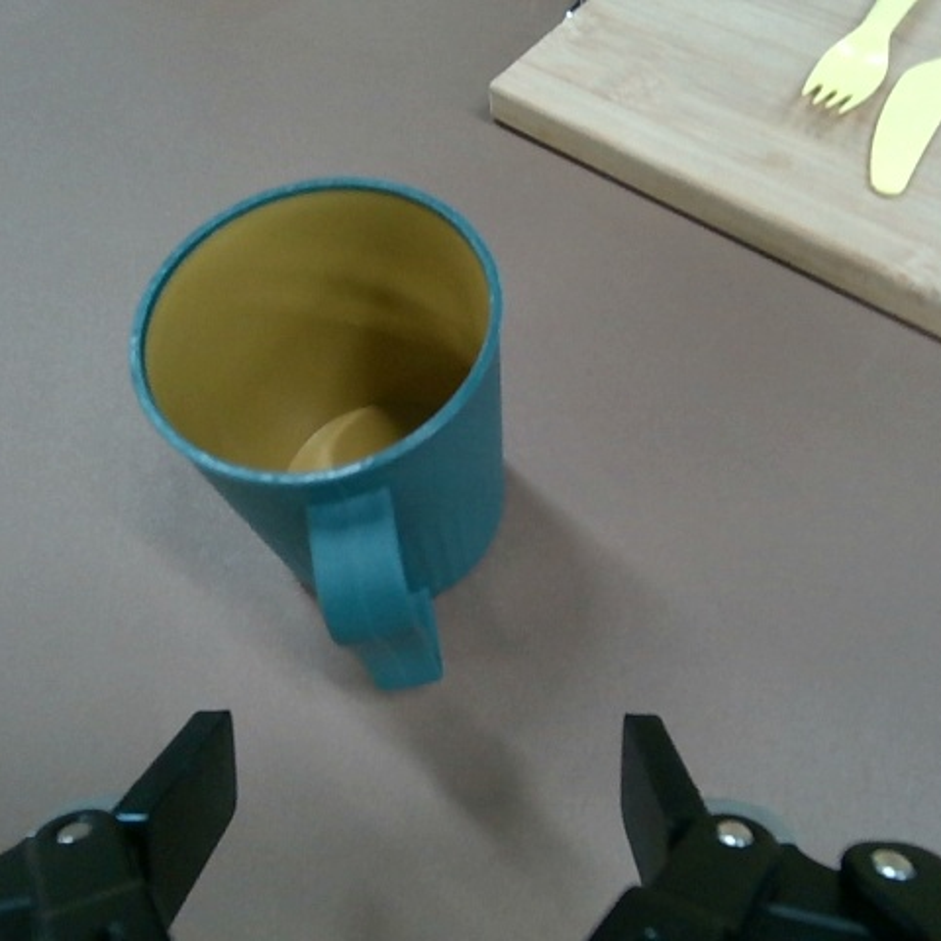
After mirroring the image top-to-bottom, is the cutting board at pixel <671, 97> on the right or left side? right
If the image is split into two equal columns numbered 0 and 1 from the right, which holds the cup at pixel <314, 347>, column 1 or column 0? column 1
